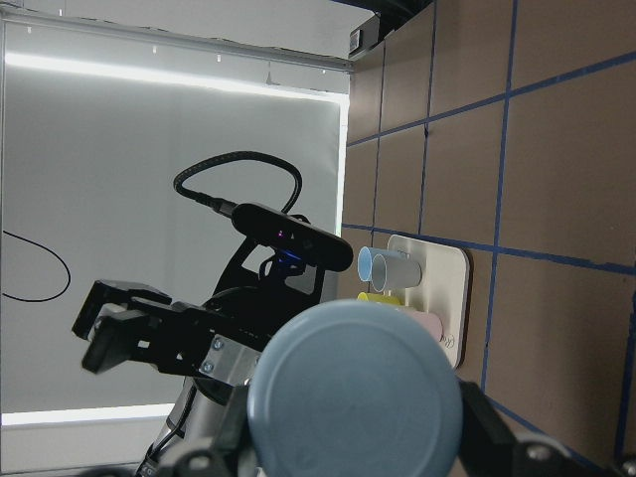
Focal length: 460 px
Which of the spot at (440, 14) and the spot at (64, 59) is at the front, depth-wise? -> spot at (440, 14)
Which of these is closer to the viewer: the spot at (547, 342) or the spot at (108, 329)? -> spot at (108, 329)
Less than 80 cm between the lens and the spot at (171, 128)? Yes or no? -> No
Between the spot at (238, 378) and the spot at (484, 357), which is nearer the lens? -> spot at (238, 378)
